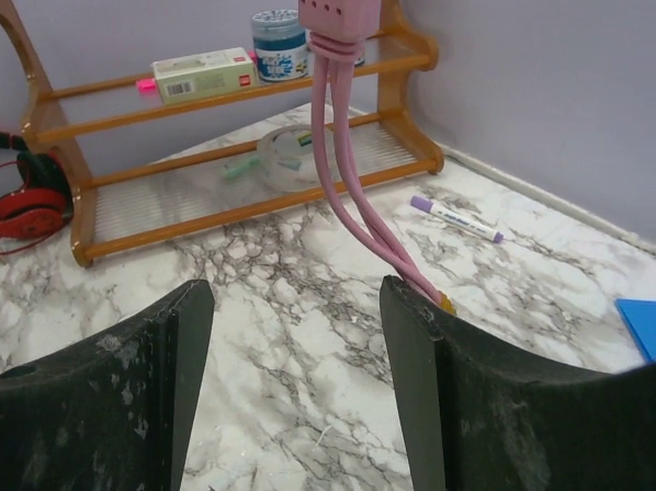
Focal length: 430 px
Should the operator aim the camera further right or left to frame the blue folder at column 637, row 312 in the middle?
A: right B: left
A
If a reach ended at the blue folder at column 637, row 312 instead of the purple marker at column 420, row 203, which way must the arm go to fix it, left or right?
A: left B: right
A
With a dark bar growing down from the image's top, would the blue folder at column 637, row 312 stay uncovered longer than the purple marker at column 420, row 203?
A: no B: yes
B
